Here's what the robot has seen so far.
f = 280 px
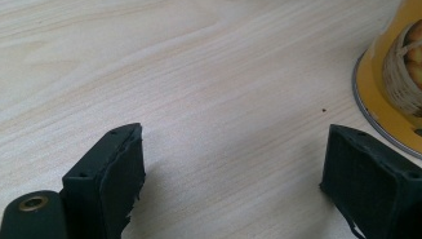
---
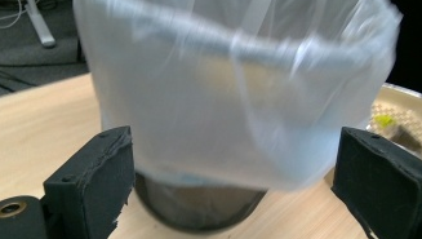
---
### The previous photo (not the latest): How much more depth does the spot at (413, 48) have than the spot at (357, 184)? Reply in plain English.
The front-to-back separation from the spot at (357, 184) back to the spot at (413, 48) is 2.2 centimetres.

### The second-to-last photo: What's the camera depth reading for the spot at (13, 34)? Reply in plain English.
The image puts the spot at (13, 34) at a depth of 14.9 centimetres.

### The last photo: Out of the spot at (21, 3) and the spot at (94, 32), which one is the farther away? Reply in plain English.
Depth comparison of the spot at (21, 3) and the spot at (94, 32): the farther is the spot at (21, 3).

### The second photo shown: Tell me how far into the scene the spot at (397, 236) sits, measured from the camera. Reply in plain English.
The distance from the camera to the spot at (397, 236) comes out to 7.2 centimetres.

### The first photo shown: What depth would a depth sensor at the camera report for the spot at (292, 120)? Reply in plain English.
The camera is separated from the spot at (292, 120) by 12.1 centimetres.

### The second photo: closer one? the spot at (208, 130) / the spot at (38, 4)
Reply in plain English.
Of the spot at (208, 130) and the spot at (38, 4), the one in front from the camera's view is the spot at (208, 130).

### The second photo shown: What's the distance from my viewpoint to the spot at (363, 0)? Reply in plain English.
The spot at (363, 0) sits 24.1 centimetres from the camera.

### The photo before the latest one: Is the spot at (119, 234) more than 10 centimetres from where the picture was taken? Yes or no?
No

